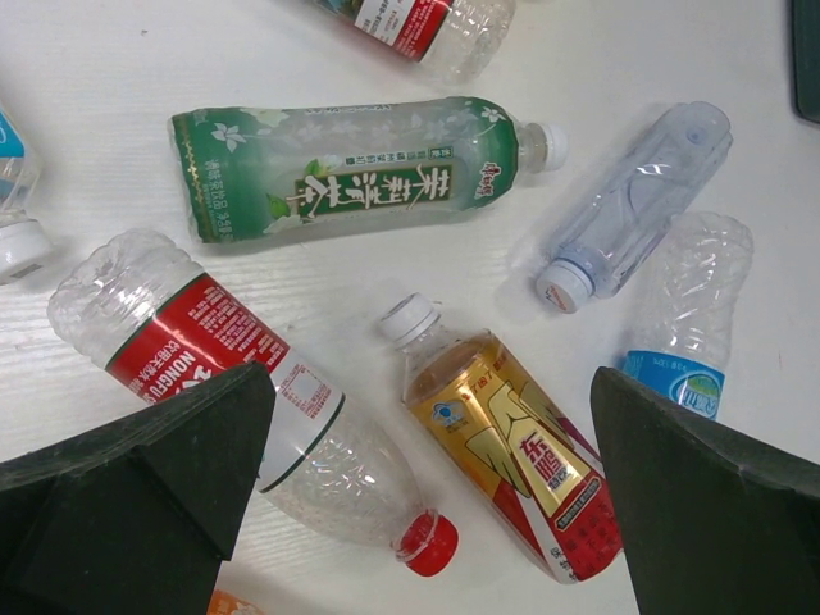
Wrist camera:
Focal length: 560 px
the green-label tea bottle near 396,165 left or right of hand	left
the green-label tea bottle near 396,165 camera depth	28.2 cm
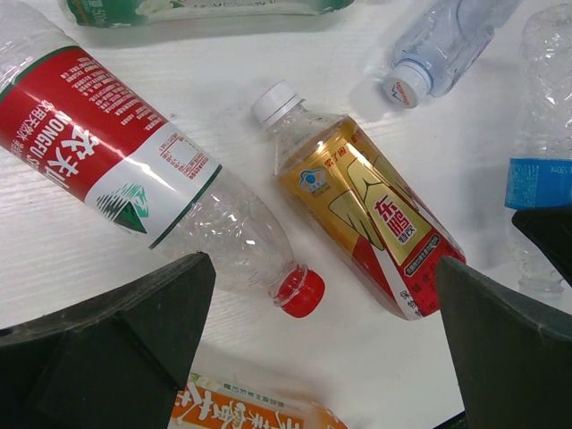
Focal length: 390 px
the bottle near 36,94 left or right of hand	left
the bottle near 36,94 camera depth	16.8 cm
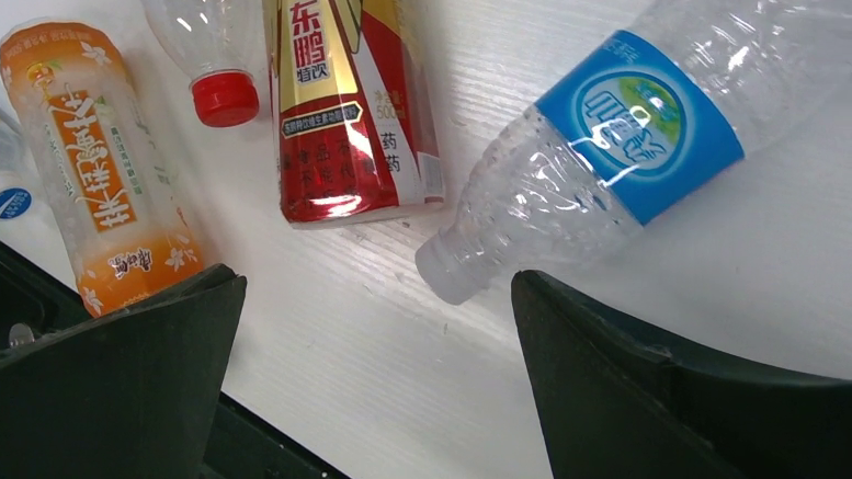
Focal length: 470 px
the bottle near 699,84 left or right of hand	right
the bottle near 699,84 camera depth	14.5 cm
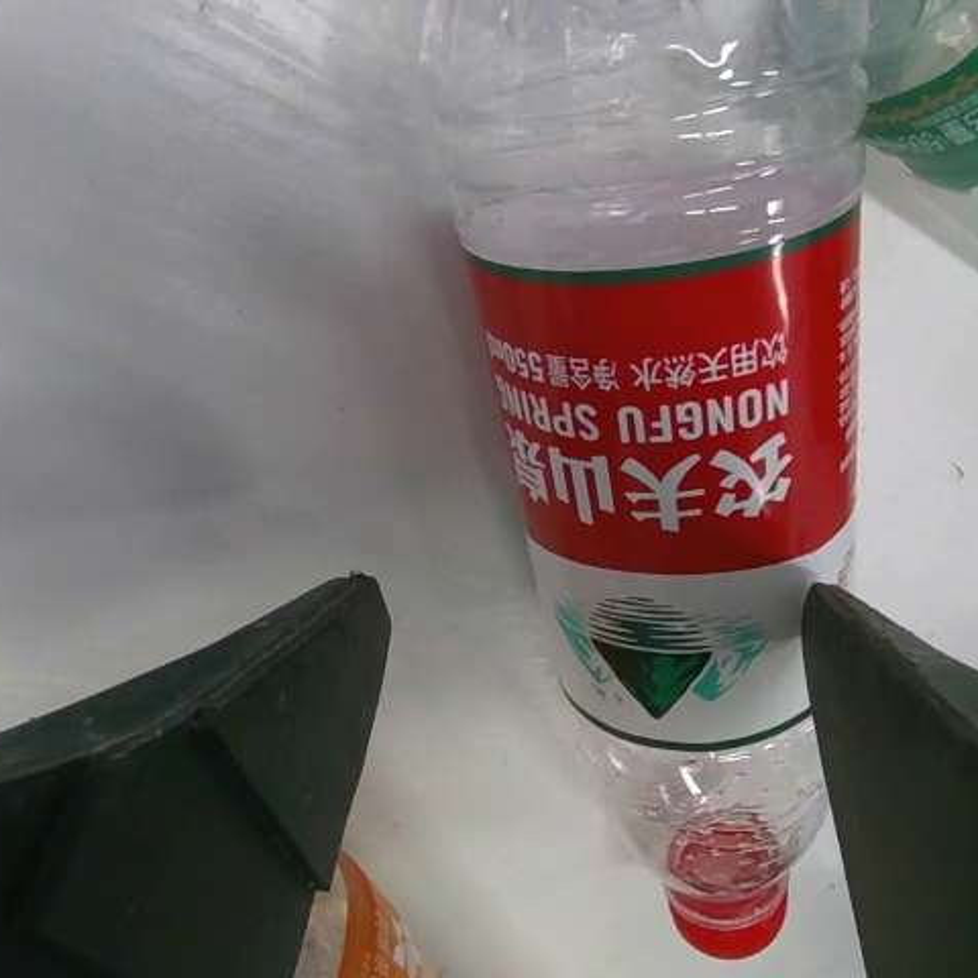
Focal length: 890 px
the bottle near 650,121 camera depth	10.8 cm
